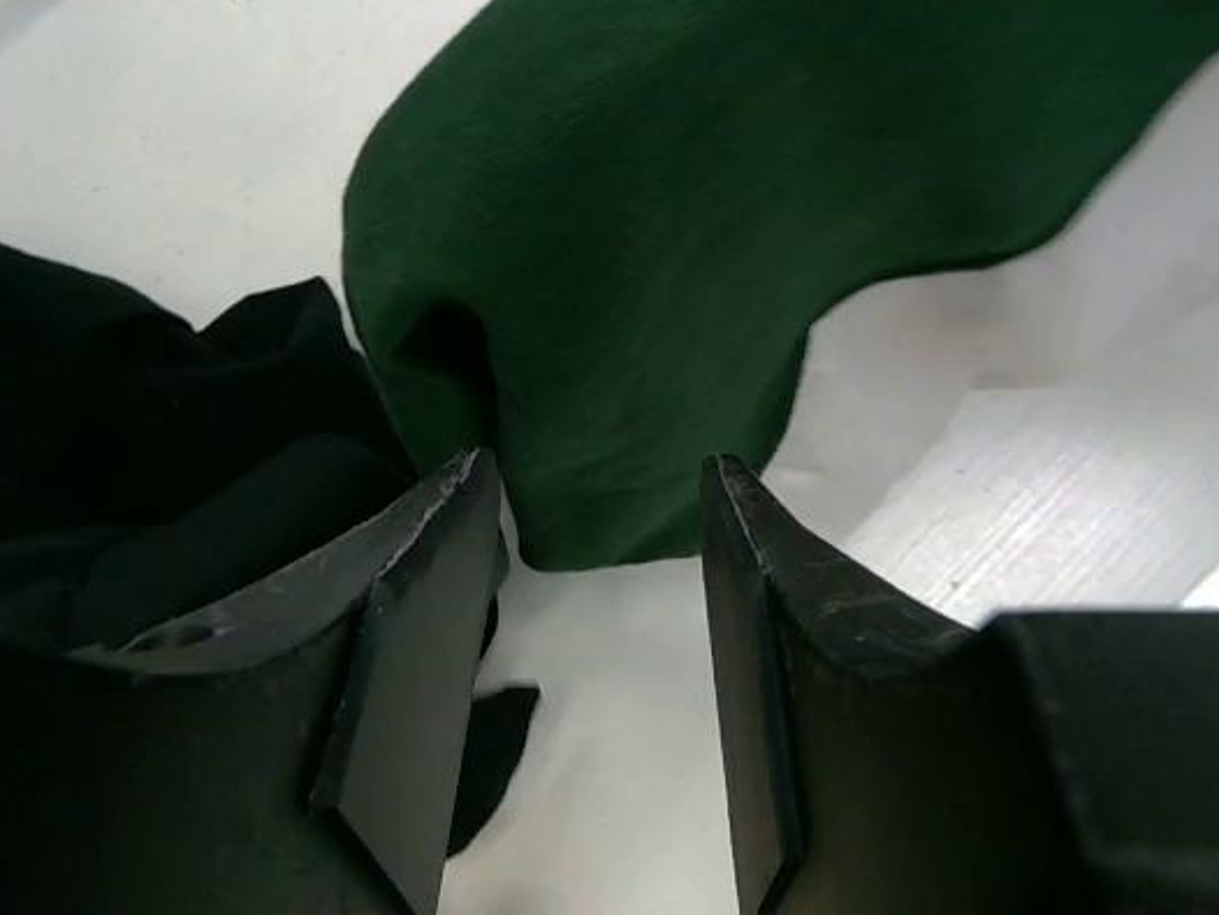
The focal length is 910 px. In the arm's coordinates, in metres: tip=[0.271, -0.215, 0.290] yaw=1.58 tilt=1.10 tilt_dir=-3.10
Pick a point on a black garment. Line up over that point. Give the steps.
Black garment: pixel (119, 464)
Spot straight below the gripper: (655, 530)
Offset right in the picture ≈ -0.189 m
Offset up in the picture ≈ 0.018 m
Picture right, in the arm's axes = (cos(yaw), sin(yaw)) = (cos(1.58), sin(1.58)) = (-0.009, 1.000)
Picture up, in the arm's axes = (-sin(yaw), cos(yaw)) = (-1.000, -0.009)
Move = offset right × picture right + offset up × picture up = -0.189 × (-0.009, 1.000) + 0.018 × (-1.000, -0.009) = (-0.016, -0.189) m
New position = tip + move = (0.271, -0.215) + (-0.016, -0.189) = (0.255, -0.404) m
Length of the move = √((-0.016)² + (-0.189)²) = 0.190 m
Lined up before moving (within 0.02 m)? 0.190 ≥ 0.02, so no
